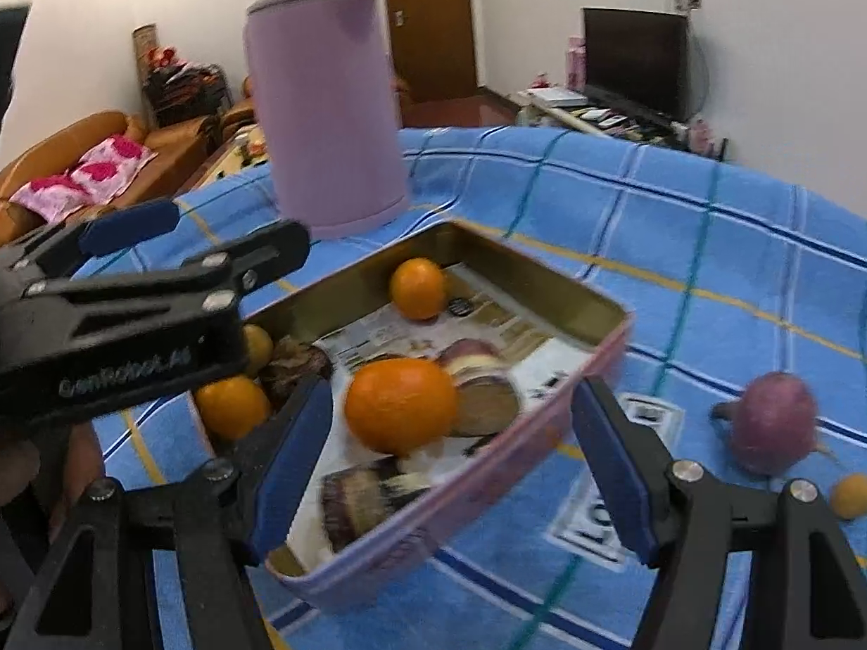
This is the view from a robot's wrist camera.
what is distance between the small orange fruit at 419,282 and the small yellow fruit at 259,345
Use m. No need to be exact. Just about 0.10 metres.
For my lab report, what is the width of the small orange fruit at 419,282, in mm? My estimate is 35 millimetres.
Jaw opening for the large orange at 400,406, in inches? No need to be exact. Maybe 2 inches.
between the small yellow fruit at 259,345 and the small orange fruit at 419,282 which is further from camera Probably the small orange fruit.
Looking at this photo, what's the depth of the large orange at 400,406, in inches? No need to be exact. Maybe 6 inches.
